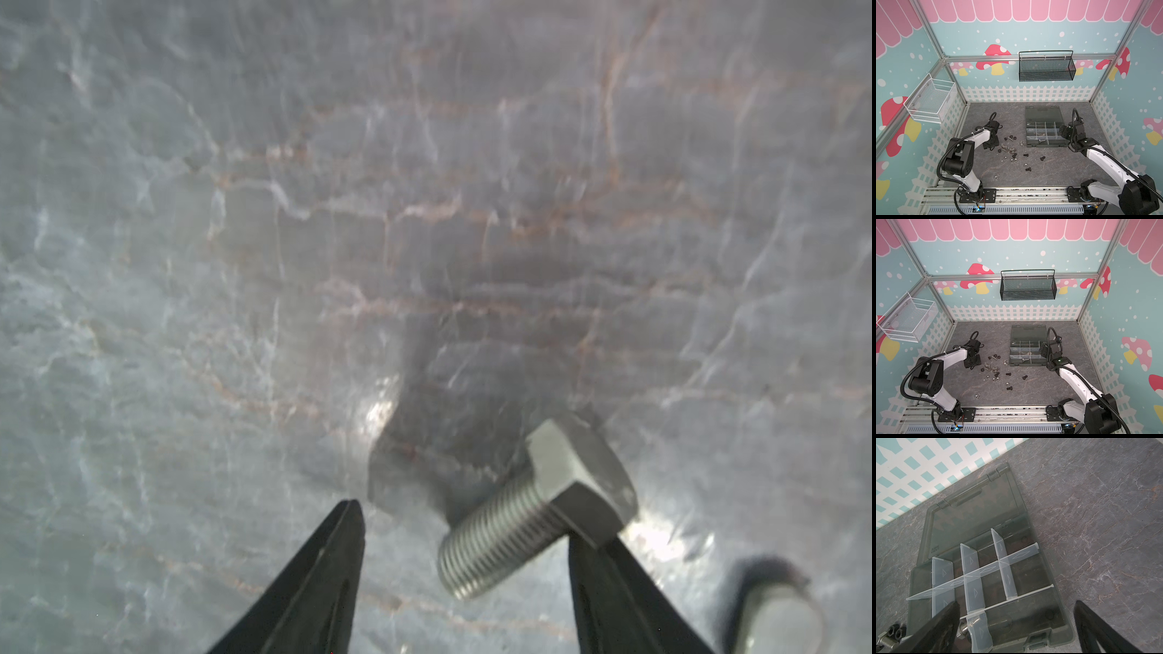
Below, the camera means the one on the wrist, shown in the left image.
Work out how far the spot at pixel (617, 30) is from the camera's viewpoint.
Approx. 0.070m.

Depth check: is the spot at pixel (621, 444) in front of the spot at pixel (719, 87) from the camera's point of view? Yes or no?
No.

Depth to the spot at pixel (554, 342), please.
Approx. 0.087m.

Length of the straight line joining the spot at pixel (617, 30) and the spot at pixel (193, 297)?
Approx. 0.119m.

What is the distance between the camera and the spot at pixel (562, 543)?
Approx. 0.098m.

Give me the range from the camera to the spot at pixel (143, 367).
Approx. 0.113m.

What's the range from the camera to the spot at pixel (193, 297)?
Approx. 0.105m.

